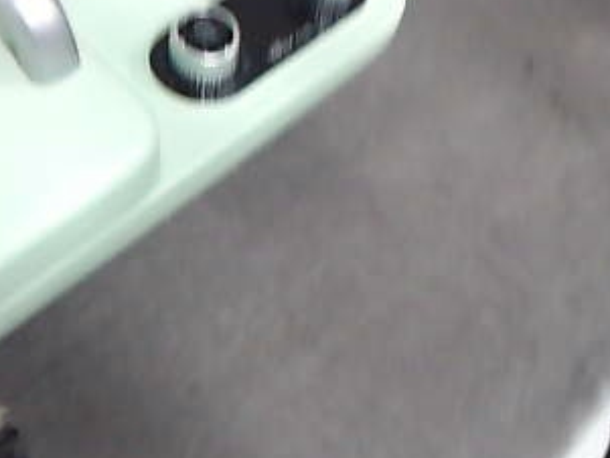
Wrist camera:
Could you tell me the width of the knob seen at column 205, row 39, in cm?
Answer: 3.2 centimetres
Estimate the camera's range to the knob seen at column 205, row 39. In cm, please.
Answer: 42.9 centimetres
